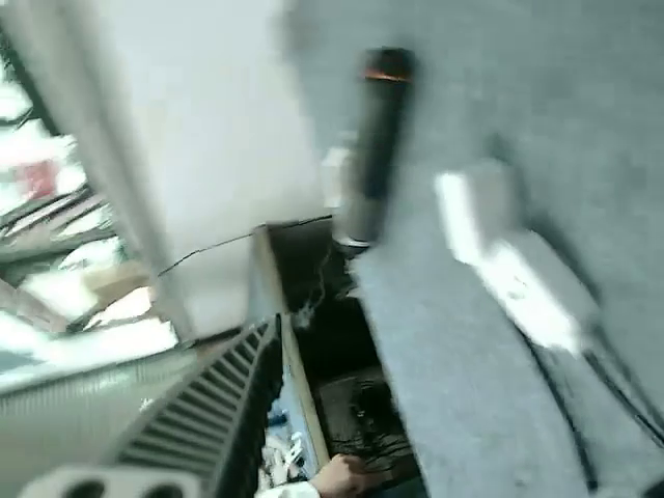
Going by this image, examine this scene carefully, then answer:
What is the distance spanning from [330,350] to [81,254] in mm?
793

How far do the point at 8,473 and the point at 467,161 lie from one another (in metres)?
2.12

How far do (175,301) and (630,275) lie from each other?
45.14 inches

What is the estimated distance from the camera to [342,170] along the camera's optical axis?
1.232 feet

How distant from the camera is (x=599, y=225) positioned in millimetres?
196

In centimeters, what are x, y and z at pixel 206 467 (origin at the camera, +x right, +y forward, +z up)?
(-2.1, 7.8, -3.6)

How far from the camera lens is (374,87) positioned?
30.2 centimetres

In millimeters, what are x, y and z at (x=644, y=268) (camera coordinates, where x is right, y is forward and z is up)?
(121, 180, -7)

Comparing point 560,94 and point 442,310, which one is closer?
point 560,94

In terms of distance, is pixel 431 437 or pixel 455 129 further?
pixel 431 437

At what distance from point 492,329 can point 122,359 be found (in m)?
1.85

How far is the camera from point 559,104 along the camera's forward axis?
0.20 m

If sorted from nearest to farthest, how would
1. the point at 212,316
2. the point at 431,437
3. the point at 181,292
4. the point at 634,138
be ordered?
the point at 634,138
the point at 431,437
the point at 181,292
the point at 212,316

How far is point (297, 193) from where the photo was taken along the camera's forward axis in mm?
942

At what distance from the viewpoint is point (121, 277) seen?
1.55 metres

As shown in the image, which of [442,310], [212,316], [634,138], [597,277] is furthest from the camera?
[212,316]

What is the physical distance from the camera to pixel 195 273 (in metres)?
1.11

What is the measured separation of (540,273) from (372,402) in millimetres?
1167

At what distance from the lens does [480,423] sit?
0.32 m

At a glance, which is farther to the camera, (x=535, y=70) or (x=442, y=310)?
(x=442, y=310)

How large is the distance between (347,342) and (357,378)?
10.3 centimetres

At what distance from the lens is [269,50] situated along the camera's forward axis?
2.004ft

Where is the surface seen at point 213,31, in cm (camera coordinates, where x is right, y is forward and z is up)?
(-14.2, 56.9, 26.5)
